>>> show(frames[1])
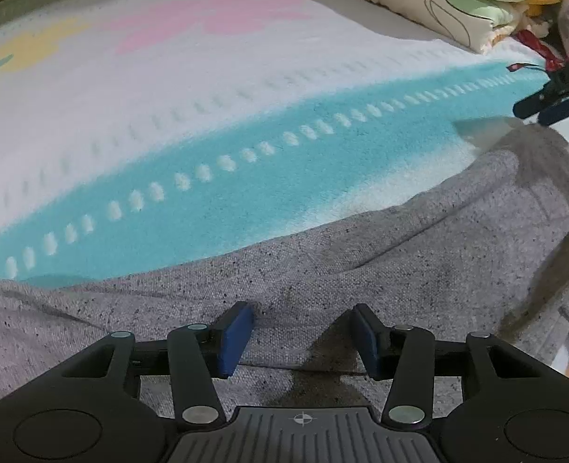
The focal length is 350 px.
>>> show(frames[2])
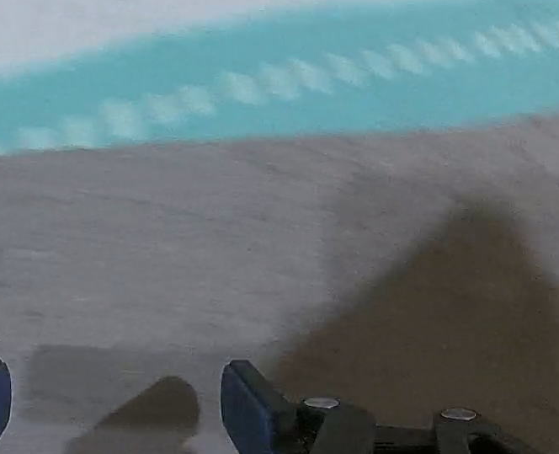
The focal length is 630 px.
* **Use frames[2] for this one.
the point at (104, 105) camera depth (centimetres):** 22.7
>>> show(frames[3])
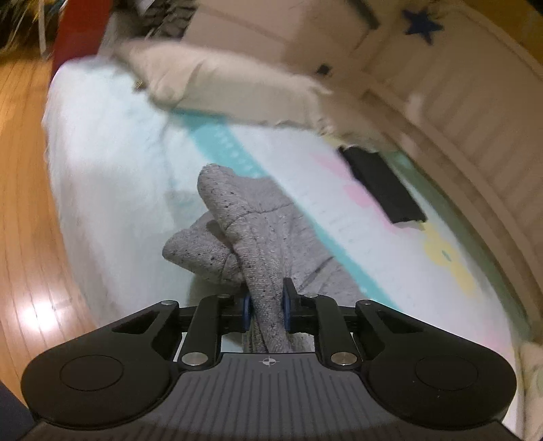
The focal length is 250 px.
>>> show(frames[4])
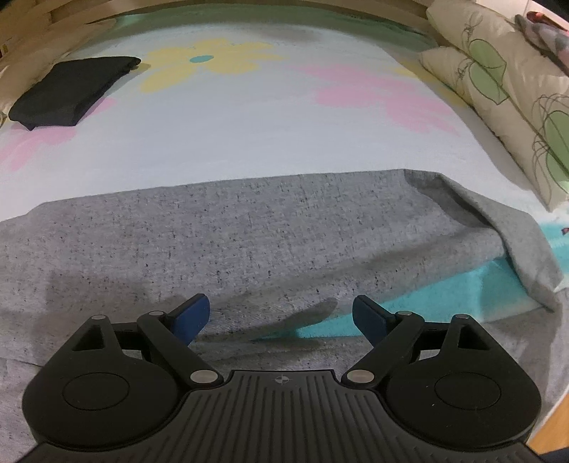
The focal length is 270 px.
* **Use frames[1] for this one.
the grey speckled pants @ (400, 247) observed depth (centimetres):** 17.7
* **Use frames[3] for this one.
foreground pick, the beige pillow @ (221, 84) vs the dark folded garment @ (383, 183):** beige pillow
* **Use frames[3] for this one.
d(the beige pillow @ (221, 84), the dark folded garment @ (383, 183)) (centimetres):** 47.0
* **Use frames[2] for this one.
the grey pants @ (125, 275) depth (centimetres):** 19.3
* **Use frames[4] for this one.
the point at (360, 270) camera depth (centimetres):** 17.5
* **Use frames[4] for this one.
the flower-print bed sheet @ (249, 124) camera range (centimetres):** 30.4
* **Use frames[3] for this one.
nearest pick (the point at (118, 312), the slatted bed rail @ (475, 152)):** point at (118, 312)
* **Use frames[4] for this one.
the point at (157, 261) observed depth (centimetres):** 18.0
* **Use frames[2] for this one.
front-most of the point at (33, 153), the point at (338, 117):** point at (33, 153)
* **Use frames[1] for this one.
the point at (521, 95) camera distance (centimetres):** 36.2
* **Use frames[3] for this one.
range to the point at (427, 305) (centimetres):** 37.9
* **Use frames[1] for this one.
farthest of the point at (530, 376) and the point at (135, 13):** point at (135, 13)
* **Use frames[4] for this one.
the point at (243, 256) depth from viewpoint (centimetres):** 18.7
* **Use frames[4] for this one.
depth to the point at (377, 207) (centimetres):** 22.2
